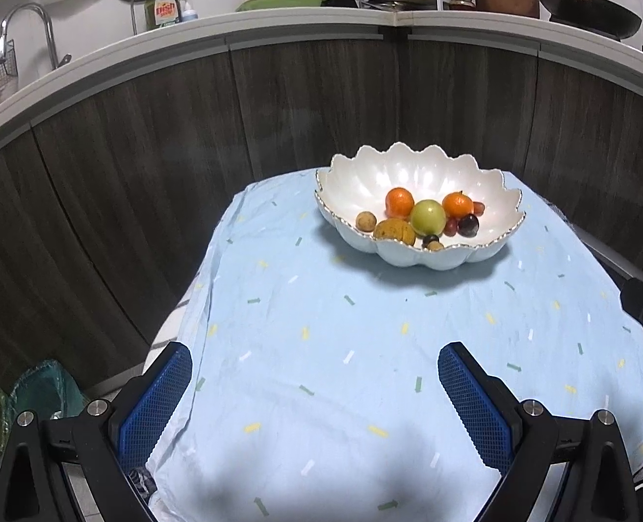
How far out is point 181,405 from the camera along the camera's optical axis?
221 millimetres

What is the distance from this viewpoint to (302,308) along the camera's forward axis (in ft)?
1.015

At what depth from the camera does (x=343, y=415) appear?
0.216 meters

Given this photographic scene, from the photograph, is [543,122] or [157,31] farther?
[543,122]

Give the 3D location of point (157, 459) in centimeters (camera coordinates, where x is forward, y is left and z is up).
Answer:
(17.9, 13.2, -16.2)

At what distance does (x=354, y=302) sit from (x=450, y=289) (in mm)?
110

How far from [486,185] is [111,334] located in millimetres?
832

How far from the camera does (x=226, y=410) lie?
0.728 ft

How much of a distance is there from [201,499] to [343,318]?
212 millimetres

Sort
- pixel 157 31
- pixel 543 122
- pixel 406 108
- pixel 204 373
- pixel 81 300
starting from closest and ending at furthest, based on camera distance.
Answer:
1. pixel 204 373
2. pixel 157 31
3. pixel 543 122
4. pixel 81 300
5. pixel 406 108

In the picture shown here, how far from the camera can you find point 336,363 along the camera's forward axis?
25.6 cm

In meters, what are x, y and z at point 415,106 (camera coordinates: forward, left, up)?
(0.683, -0.245, 0.399)

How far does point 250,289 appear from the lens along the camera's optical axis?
0.332 metres

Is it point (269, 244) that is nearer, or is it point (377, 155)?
point (269, 244)

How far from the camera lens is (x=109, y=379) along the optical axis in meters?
0.633

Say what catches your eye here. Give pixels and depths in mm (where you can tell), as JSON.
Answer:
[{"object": "green bag", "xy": [40, 390]}, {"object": "light blue cloth", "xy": [367, 367], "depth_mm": 251}, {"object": "white scalloped bowl", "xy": [367, 180], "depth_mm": 458}, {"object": "white counter", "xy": [318, 23], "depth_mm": 477}, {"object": "green apple", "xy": [427, 216], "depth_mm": 353}, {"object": "brownish fruit", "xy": [394, 231], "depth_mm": 319}]

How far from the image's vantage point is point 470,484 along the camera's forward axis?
15.6 centimetres

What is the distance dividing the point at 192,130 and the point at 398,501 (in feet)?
1.989
